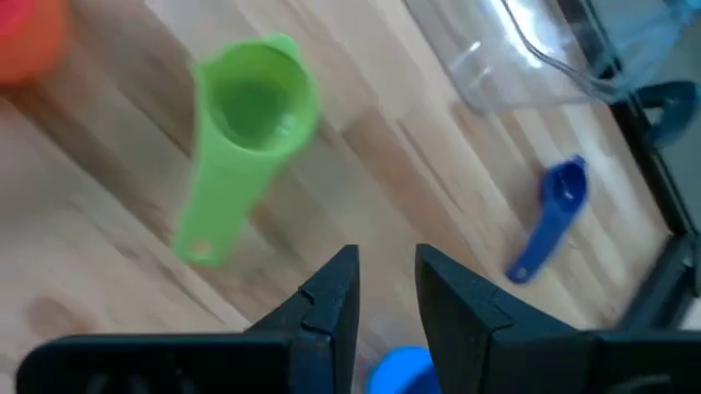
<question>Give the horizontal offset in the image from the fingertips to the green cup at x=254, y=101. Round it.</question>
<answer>Should be 0.08 m left.</answer>
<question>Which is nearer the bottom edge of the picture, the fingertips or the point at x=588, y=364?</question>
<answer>The point at x=588, y=364 is closer to the bottom edge than the fingertips.</answer>
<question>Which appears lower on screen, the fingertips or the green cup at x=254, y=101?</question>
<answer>In the 2D image, the fingertips appear lower than the green cup at x=254, y=101.</answer>
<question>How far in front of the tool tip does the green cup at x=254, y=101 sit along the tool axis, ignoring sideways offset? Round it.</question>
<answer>I'd say 0.14 m.</answer>
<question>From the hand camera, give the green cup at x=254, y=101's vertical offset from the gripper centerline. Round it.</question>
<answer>Go 0.03 m up.</answer>
